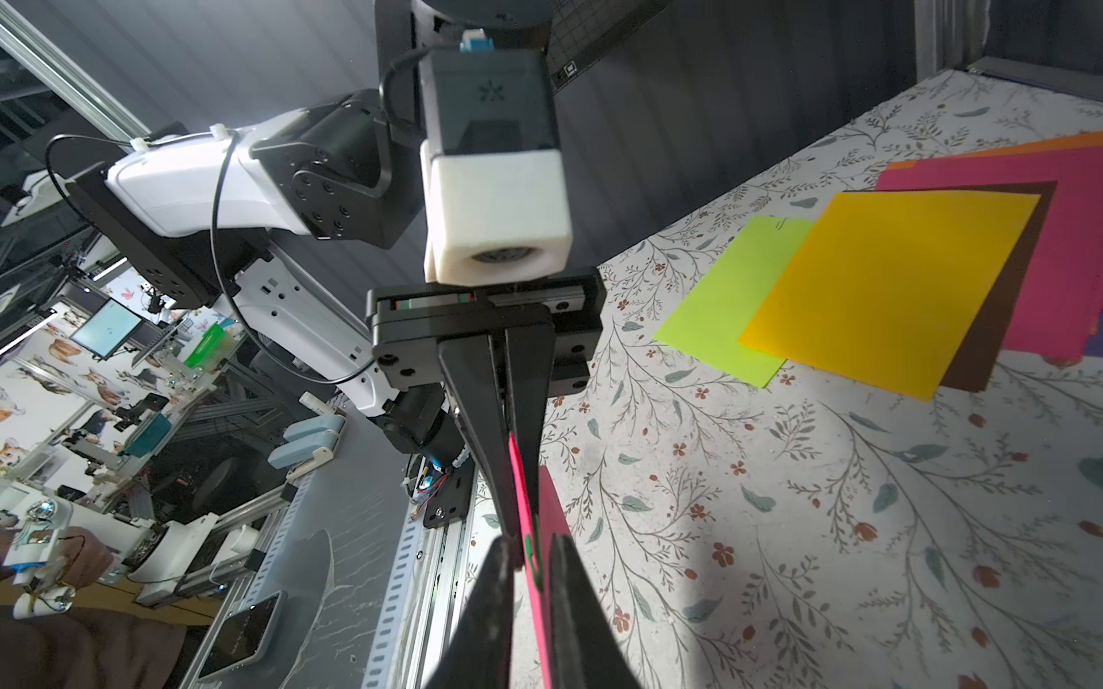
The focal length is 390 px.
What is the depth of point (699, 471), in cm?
35.0
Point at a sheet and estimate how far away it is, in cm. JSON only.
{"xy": [871, 307], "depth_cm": 34.8}
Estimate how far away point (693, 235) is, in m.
0.57
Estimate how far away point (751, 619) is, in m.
0.27
